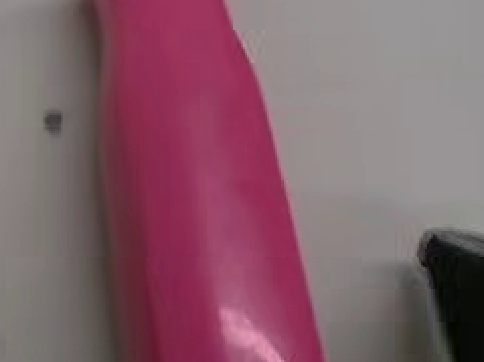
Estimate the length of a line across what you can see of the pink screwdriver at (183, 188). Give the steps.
Real size ≈ 2.2 cm
Endpoints: (105, 202), (282, 172)
Size in pixels = sqrt((282 - 105)^2 + (202 - 172)^2) = 180 px
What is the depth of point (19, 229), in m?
0.109
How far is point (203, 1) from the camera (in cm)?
10.5
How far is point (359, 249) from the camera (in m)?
0.108
